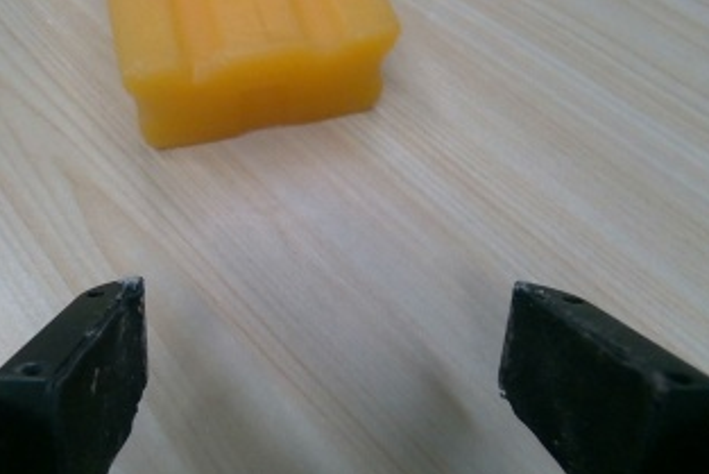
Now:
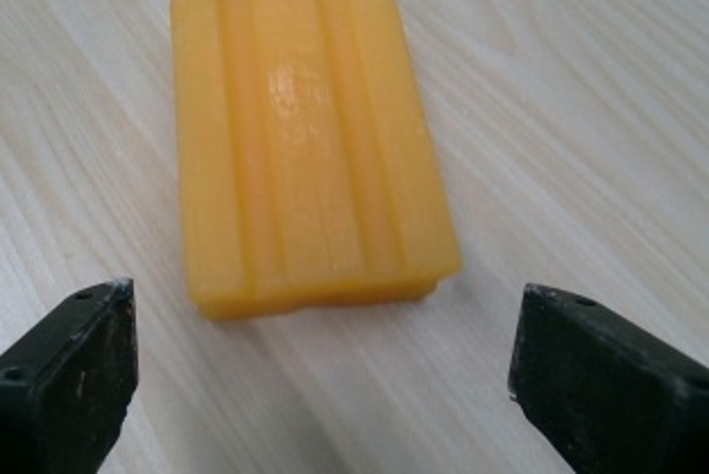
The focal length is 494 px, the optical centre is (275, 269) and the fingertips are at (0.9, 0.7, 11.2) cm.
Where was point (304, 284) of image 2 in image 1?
[243, 58]
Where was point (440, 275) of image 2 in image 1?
[380, 48]
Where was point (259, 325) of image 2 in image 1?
[209, 152]
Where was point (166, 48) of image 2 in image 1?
out of view
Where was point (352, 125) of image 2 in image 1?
out of view
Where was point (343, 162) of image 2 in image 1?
out of view
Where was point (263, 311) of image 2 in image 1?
[210, 120]
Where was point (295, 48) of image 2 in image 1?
out of view
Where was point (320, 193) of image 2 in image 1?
out of view
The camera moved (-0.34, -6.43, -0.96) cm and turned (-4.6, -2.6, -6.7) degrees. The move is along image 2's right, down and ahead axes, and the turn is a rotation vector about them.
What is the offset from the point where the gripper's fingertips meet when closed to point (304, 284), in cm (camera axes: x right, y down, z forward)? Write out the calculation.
In image 1: (243, 58)
Lens distortion: small
With the camera's turn undone = (243, 58) rotated by (4.6, 2.6, 6.7) degrees = (293, 9)
Disparity in y = 9 - 284 = -275 px
Pixels from centre = 9 - 269 = -260 px
Depth = (focal length * move down - pixels from centre * move ahead) / disparity = (494 * (-6.43) - (-260) * (-0.96)) / (-275) = (-3176.42 - 249.6) / (-275) = -3426.02 / (-275) = 12.5 cm
Right of the camera = (x - centre x) * depth / focal length = (304 - 275) * 12.5 / 494 = 0.7 cm
Down from the camera = (y - centre y) * depth / focal length = (284 - 269) * 12.5 / 494 = 0.4 cm
From the fingertips = (right, down, depth) - fingertips = (0.7, 0.4, 12.5) - (0.9, 0.7, 11.2) = (-0.2, -0.3, 1.3) cm
Is that point where the fingertips would close? maybe
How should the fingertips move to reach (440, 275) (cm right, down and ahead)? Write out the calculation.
In image 1: (380, 48)
Lens distortion: small
With the camera's turn undone = (380, 48) rotated by (4.6, 2.6, 6.7) degrees = (437, 12)
Disparity in y = 12 - 275 = -263 px
Pixels from centre = 12 - 269 = -257 px
Depth = (focal length * move down - pixels from centre * move ahead) / disparity = (494 * (-6.43) - (-257) * (-0.96)) / (-263) = (-3176.42 - 246.72) / (-263) = -3423.14 / (-263) = 13.0 cm
Right of the camera = (x - centre x) * depth / focal length = (440 - 275) * 13.0 / 494 = 4.3 cm
Down from the camera = (y - centre y) * depth / focal length = (275 - 269) * 13.0 / 494 = 0.2 cm
From the fingertips = (right, down, depth) - fingertips = (4.3, 0.2, 13.0) - (0.9, 0.7, 11.2) = (3.4, -0.5, 1.8) cm
Is that point where the fingertips would close? no
